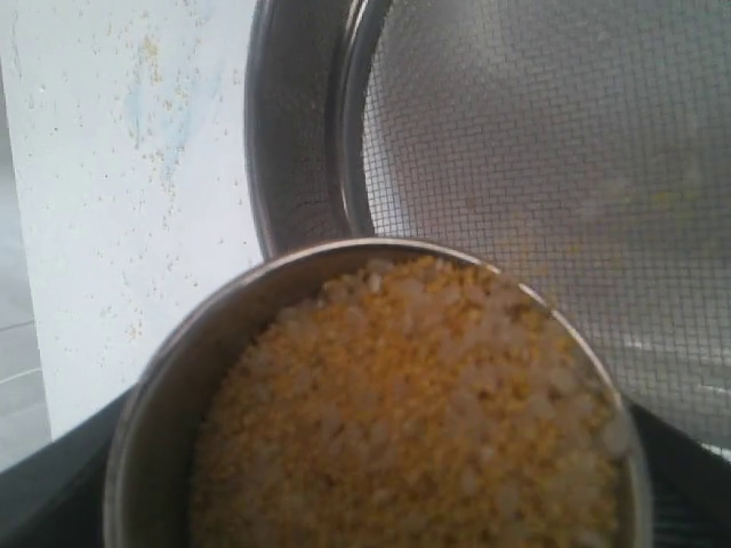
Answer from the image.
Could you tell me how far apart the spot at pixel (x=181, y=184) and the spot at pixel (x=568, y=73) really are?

The distance is about 0.207 m.

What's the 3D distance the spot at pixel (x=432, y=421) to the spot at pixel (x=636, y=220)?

roughly 0.108 m

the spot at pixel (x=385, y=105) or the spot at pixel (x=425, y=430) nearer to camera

The spot at pixel (x=425, y=430), I think.

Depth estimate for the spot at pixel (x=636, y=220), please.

0.160 m from the camera.

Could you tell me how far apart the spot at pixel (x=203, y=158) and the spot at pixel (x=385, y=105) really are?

They're about 0.122 m apart.

